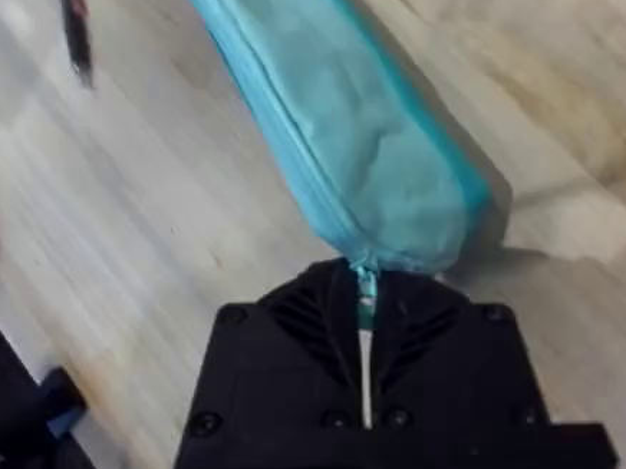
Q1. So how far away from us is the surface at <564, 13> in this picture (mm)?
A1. 251

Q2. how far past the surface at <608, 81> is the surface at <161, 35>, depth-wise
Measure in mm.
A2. 133

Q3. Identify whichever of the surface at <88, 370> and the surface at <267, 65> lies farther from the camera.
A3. surface at <88, 370>

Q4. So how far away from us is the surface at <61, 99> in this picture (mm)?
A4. 434

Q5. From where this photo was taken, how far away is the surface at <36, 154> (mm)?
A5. 457

